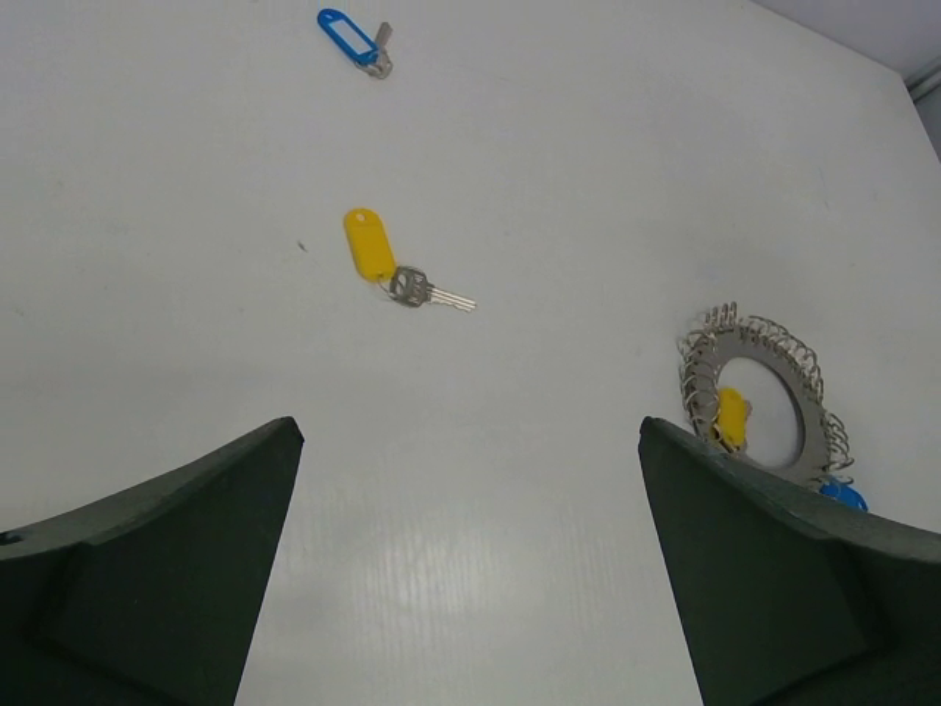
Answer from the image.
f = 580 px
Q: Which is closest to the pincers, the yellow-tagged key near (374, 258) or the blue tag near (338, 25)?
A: The yellow-tagged key.
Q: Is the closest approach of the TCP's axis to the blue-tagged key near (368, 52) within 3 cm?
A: No.
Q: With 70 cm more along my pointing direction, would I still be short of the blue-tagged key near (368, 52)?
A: No.
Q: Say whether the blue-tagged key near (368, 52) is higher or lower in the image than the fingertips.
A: Higher.
